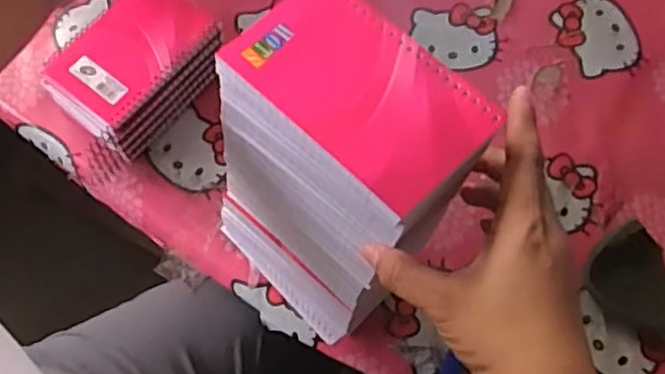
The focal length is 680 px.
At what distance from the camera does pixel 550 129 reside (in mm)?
622

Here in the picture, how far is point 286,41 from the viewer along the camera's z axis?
0.372 metres

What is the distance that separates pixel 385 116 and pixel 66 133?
0.354 m

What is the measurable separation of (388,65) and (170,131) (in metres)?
0.283

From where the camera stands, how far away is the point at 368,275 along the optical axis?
422mm

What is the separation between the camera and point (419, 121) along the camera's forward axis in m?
0.353

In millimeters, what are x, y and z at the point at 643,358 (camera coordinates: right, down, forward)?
(234, 133, 544)

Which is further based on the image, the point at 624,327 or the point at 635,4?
the point at 635,4

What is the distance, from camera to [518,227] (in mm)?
352

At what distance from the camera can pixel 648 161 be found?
0.618m

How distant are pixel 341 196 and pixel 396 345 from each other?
203mm

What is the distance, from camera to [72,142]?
1.927 feet

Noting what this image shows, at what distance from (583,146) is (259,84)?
0.358 metres

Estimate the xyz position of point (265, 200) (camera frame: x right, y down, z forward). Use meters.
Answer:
(-0.047, 0.010, 0.474)

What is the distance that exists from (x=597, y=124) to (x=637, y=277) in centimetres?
14.6

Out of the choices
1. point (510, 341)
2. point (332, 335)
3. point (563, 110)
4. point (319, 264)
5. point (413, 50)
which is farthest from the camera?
point (563, 110)

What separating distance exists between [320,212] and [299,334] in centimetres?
16.0

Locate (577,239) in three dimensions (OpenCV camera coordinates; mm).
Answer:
(196, 45, 582)

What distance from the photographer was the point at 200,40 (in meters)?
0.569

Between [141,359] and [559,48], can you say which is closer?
[141,359]

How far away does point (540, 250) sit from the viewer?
1.136 feet

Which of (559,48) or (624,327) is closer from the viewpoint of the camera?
(624,327)

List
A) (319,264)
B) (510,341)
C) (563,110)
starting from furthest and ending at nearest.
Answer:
(563,110) > (319,264) > (510,341)
